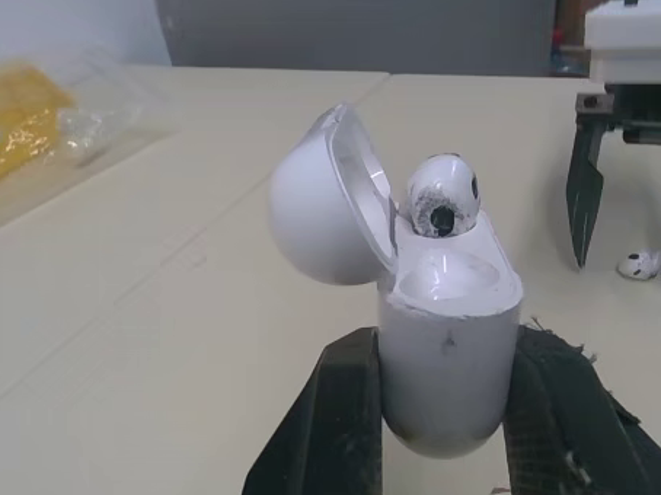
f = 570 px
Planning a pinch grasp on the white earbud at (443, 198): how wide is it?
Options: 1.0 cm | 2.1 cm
1.0 cm
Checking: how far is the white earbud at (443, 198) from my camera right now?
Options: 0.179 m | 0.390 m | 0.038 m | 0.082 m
0.082 m
